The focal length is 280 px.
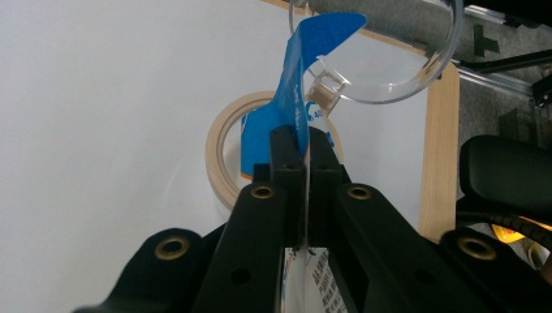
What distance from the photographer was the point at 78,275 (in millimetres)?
205

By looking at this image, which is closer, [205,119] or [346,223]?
[346,223]

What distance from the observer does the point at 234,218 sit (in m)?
0.068

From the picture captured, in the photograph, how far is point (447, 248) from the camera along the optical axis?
0.061 metres

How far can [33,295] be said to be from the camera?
19.7 cm

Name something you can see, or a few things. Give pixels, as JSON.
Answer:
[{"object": "blue header card", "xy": [300, 78]}]

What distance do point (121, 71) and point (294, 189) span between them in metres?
0.251

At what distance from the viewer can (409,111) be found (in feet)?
0.998

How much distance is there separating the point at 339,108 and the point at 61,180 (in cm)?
25.4

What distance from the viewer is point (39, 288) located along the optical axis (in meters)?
0.199

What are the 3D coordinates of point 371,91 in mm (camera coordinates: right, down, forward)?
(52, -35, 153)

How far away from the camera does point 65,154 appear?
23.2 cm

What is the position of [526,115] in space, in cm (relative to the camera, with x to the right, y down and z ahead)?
(100.1, -16.5, 111.9)

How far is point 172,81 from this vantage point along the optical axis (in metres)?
0.270

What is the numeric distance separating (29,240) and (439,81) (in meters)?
0.435

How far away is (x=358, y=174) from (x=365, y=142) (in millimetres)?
34

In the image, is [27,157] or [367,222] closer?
[367,222]
